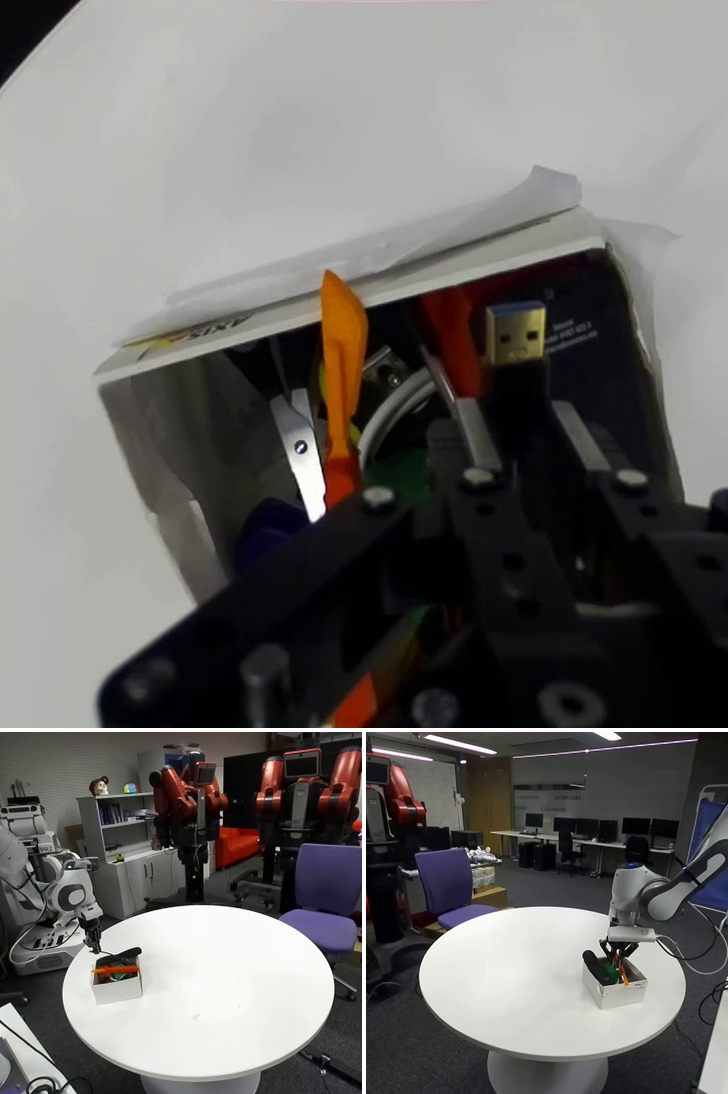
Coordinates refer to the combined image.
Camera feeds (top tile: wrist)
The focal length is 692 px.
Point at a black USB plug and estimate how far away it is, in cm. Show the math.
Position in the image: (515, 340)
Endpoints: (517, 302), (517, 452)
Size in pixels = 452 − 302 = 150 px
Actual size ≈ 3.5 cm
Depth = focal length × actual size / size in pixels = 692 × 3.5 / 150 = 16.1 cm
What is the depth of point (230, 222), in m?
0.312
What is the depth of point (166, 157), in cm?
30.1
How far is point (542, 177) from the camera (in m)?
0.221
